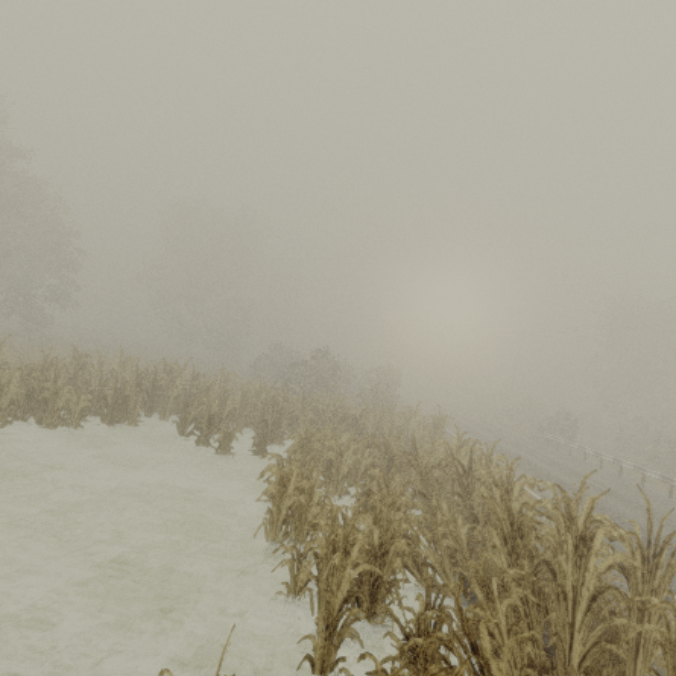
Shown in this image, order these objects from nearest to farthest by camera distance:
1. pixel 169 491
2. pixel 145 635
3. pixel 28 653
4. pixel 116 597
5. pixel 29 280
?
pixel 28 653
pixel 145 635
pixel 116 597
pixel 169 491
pixel 29 280

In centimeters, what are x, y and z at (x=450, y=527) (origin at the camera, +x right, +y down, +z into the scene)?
(174, 298, 783)

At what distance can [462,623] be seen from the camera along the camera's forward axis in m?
4.03

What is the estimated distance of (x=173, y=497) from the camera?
1080 cm

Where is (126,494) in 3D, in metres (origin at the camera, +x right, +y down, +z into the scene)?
(-4.57, 3.35, 10.36)

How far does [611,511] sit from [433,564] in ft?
31.2

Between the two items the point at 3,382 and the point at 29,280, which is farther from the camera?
the point at 29,280

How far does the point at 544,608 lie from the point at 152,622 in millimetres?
4738

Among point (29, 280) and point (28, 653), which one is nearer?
point (28, 653)

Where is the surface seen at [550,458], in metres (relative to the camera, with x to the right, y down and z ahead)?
(10.65, 6.03, 25.25)

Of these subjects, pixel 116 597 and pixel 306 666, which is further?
pixel 116 597

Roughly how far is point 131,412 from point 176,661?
33.2 feet

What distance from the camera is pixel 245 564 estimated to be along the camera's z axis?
8.31m

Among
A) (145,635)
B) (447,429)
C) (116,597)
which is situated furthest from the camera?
(447,429)

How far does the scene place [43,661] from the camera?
16.6ft

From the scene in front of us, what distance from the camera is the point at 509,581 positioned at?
18.7 ft

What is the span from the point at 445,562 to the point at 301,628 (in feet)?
7.50

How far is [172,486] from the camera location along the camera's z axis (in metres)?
11.5

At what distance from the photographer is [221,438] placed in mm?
13183

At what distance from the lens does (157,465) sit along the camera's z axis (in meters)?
12.6

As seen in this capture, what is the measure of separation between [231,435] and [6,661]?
847 centimetres
